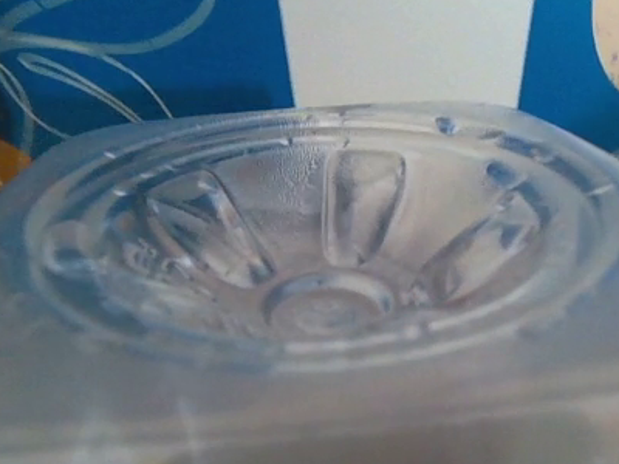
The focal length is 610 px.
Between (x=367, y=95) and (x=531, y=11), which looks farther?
(x=367, y=95)

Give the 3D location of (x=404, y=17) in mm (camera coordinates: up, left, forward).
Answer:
(105, -47, 303)

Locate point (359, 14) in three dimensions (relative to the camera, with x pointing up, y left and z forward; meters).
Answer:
(0.106, -0.025, 0.303)

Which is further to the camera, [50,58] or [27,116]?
[27,116]

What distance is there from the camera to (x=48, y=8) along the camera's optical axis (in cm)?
30.5

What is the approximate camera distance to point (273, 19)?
306 millimetres

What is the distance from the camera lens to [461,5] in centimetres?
29.8

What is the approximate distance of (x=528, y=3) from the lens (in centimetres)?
29.6

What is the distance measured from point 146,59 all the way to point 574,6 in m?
0.217

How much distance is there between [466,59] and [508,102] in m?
0.038

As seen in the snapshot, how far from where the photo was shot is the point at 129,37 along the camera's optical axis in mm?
315

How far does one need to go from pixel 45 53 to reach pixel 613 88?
0.986ft

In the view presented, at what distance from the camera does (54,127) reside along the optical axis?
354 millimetres

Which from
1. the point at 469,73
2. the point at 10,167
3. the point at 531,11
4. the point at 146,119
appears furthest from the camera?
the point at 10,167

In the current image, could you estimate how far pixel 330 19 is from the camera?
1.001 ft

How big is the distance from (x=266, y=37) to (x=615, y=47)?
179 mm

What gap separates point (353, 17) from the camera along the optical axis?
0.998 ft

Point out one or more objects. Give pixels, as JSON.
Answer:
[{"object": "clear bottle", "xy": [331, 362]}]
